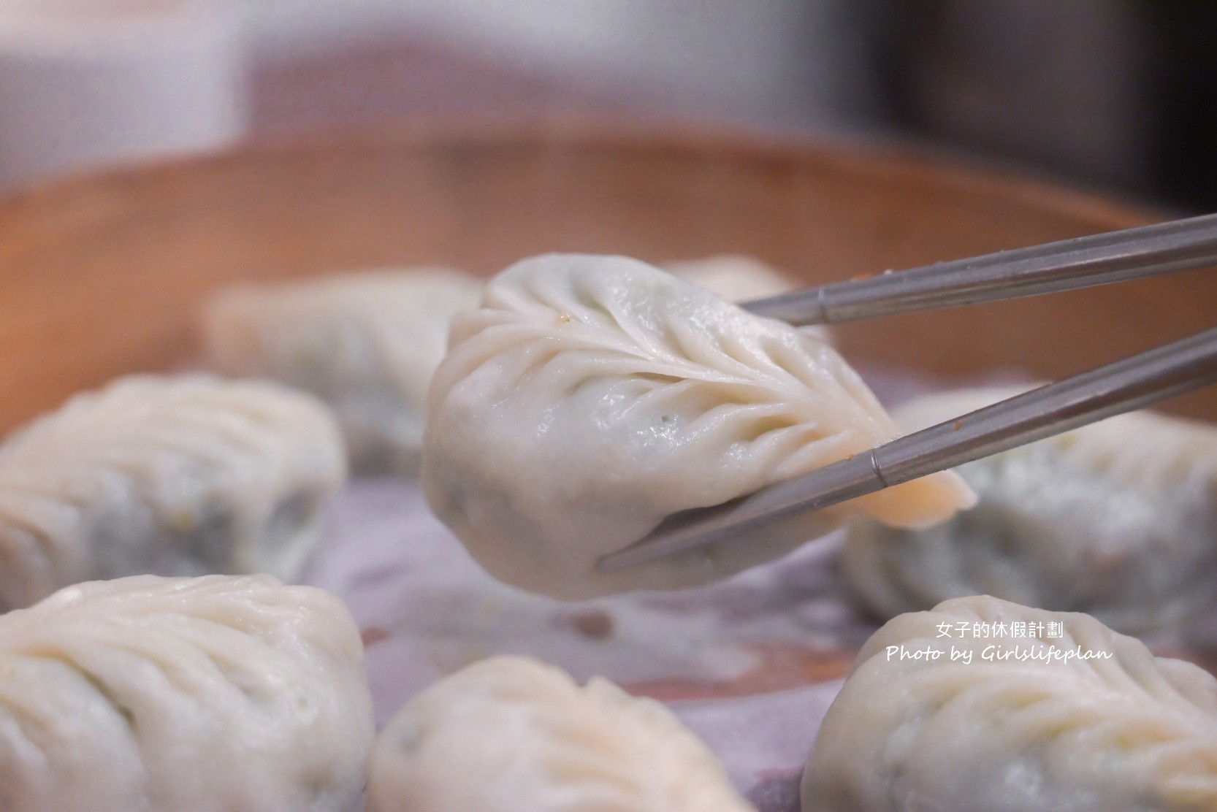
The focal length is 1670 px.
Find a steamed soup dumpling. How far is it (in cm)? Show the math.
Location: (637, 425)
Edges: (432, 415), (958, 479)
Size in pixels = √((958 − 432)² + (479 − 415)²) = 530 px
Actual size ≈ 6.8 cm
Distance = focal length × actual size / size in pixels = 1670 × 6.8 / 530 = 21.4 cm
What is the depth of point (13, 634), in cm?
20.2
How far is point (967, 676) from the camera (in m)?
0.200
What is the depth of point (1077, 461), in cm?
25.6
